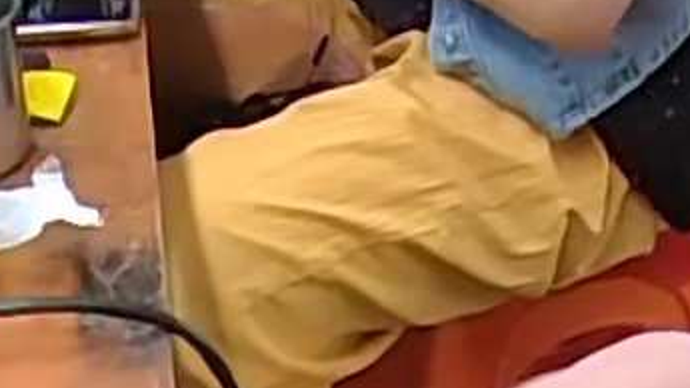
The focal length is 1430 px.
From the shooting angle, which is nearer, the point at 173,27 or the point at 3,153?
the point at 3,153

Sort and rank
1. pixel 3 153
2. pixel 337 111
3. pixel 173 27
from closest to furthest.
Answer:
pixel 3 153, pixel 337 111, pixel 173 27

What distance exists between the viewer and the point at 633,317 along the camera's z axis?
1.08 meters

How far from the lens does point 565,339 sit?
40.94 inches

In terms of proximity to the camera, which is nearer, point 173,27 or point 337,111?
point 337,111

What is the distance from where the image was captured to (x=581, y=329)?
1.05m

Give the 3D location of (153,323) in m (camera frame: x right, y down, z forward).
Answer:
(-0.066, 0.044, 0.496)

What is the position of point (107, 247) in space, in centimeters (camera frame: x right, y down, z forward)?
(-9.0, 2.0, 54.2)

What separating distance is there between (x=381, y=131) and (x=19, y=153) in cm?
23.8

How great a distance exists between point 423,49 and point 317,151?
136 mm

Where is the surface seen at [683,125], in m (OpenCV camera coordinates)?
(0.211, -0.043, 0.897)

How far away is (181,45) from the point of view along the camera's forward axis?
120.0cm

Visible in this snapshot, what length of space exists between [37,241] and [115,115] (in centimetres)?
12.8

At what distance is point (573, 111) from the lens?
2.815ft

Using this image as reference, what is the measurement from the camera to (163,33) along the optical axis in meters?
1.19

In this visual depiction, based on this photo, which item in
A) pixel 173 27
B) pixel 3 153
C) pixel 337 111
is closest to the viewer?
pixel 3 153

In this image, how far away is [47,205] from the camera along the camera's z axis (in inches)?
20.10

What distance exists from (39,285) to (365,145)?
299 mm

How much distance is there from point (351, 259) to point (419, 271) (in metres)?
0.06

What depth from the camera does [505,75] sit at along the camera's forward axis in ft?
2.83

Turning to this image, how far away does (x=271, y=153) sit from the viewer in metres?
0.76

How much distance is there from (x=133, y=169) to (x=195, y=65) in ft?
2.05
